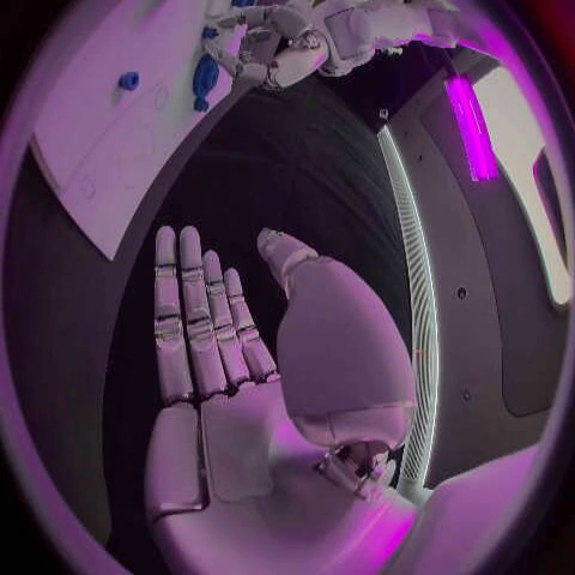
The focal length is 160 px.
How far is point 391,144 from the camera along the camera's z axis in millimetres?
1686

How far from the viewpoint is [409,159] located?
1477 mm

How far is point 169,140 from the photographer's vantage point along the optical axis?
0.163 meters
